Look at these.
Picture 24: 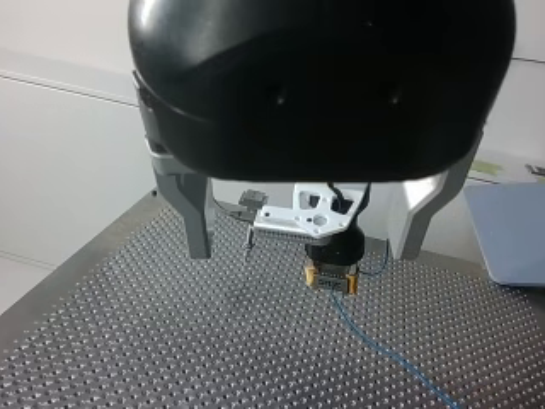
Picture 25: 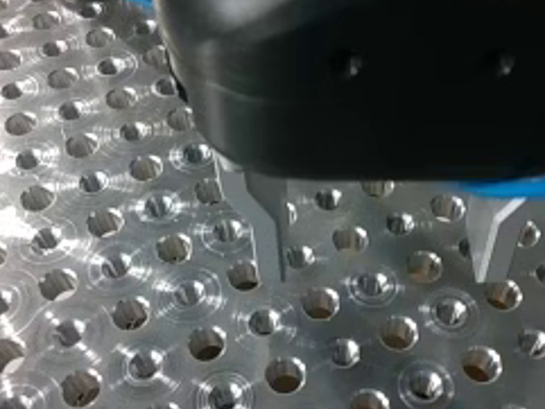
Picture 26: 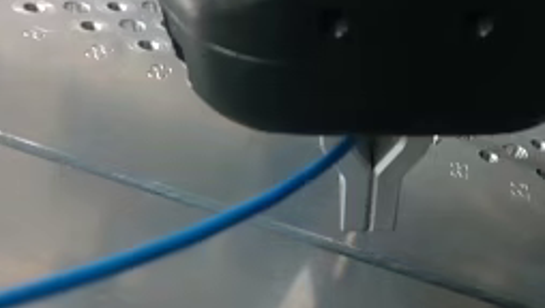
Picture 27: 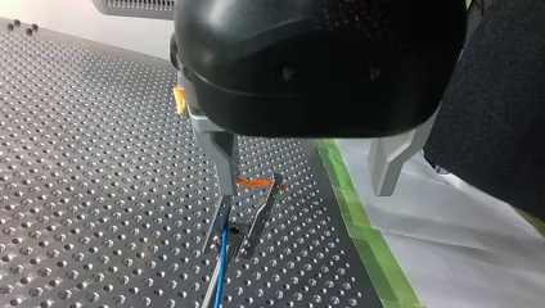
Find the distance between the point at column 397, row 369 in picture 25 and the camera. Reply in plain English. The point at column 397, row 369 in picture 25 sits about 15.5 cm away.
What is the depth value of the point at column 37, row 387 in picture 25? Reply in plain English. Approximately 15.7 cm.
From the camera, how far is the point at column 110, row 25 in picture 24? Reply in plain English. It's roughly 171.2 cm from the lens.
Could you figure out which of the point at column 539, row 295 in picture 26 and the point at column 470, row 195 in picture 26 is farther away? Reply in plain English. The point at column 470, row 195 in picture 26, I'd say.
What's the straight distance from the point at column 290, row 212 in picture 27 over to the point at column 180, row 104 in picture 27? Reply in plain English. Close to 19.1 cm.
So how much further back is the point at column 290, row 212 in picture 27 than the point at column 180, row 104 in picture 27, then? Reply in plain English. The point at column 290, row 212 in picture 27 sits 8.9 cm further back.
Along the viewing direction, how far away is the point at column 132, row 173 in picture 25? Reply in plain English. Approximately 19.4 cm.
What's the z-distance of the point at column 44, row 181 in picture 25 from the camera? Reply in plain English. 19.2 cm or so.
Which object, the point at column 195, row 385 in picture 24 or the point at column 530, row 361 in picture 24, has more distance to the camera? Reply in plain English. The point at column 530, row 361 in picture 24 is further away.
